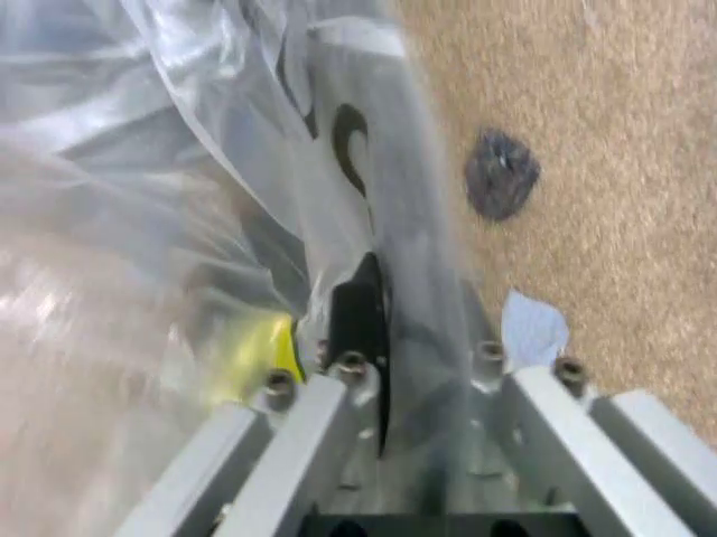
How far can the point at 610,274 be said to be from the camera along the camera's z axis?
301mm

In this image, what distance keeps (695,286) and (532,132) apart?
0.157 meters

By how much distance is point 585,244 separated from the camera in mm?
307

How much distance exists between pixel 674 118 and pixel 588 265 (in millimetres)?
119

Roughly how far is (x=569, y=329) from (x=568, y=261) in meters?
0.043

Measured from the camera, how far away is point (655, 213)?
0.983 feet

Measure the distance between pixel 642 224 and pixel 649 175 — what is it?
3.3cm

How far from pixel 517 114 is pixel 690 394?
0.218 m

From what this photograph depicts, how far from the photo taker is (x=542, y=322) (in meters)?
0.305

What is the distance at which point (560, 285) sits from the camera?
307 mm

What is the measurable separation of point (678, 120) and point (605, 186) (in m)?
0.072

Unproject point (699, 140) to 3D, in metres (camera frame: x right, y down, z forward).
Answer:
(0.286, -0.084, 0.299)

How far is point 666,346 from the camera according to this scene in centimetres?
28.9

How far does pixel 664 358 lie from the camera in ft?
0.947

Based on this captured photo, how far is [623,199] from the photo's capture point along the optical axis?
0.305 m

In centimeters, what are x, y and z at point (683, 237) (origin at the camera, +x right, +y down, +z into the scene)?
(26.9, -2.3, 29.4)

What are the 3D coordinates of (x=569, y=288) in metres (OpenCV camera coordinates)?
(0.181, 0.009, 0.305)

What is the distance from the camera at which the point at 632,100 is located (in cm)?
31.1
